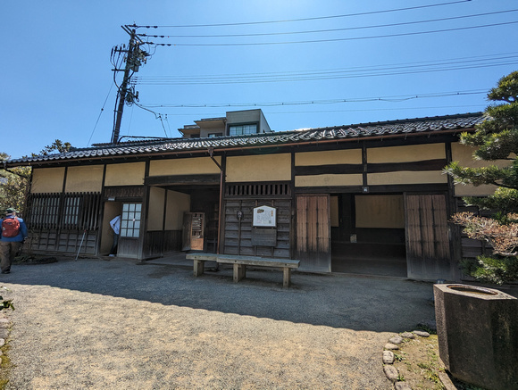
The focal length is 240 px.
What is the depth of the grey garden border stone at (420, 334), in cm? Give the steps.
Endpoints: (412, 332), (430, 335)
Physical size ≈ 23.6 cm
Size in the image = √((430 − 412)² + (335 − 332)²) = 18 px
Depth = focal length × physical size ÷ size in the image = 240 × 23.6 ÷ 18 = 314.7 cm
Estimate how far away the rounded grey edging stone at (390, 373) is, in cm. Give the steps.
Endpoints: (386, 364), (395, 381)
Physical size ≈ 18.5 cm
Size in the image = √((395 − 386)² + (381 − 364)²) = 19 px
Depth = focal length × physical size ÷ size in the image = 240 × 18.5 ÷ 19 = 233.7 cm
